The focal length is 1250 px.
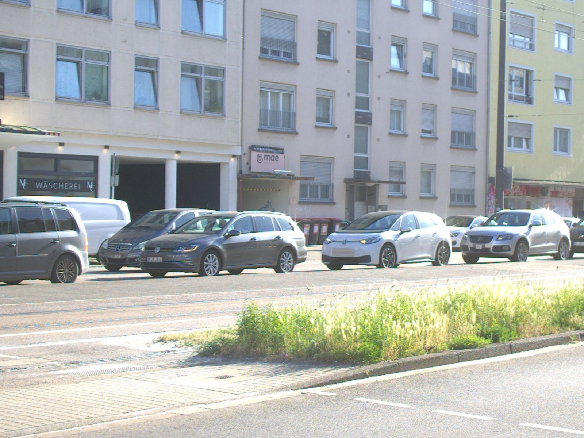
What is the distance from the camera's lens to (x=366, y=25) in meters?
52.8

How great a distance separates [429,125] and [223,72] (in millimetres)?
14073

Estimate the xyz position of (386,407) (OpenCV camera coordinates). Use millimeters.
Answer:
(685, 1358, 9088)

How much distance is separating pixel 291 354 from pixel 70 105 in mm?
29441

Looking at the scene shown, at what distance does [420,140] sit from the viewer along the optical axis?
185ft

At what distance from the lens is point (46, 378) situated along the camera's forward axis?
1024cm

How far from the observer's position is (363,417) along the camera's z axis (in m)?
8.71

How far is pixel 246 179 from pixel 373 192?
30.0 feet

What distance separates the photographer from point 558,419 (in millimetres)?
8882

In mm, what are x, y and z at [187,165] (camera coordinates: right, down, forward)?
(-3731, -1906, 44583)

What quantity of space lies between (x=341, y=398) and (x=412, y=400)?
1.78 feet

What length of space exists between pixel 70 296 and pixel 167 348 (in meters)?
6.96

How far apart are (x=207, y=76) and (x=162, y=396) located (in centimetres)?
3602

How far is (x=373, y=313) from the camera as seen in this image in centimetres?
1293

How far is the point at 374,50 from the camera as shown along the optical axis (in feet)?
175

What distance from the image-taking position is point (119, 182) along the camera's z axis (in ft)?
138

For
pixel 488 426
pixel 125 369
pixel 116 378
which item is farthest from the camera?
pixel 125 369

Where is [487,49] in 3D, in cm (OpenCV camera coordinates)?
(944, -814, 6069)

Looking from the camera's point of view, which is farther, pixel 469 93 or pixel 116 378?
pixel 469 93

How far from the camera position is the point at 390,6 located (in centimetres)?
5416

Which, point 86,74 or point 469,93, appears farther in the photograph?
point 469,93

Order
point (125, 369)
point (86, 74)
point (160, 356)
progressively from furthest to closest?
point (86, 74)
point (160, 356)
point (125, 369)

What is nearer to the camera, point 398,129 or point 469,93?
point 398,129
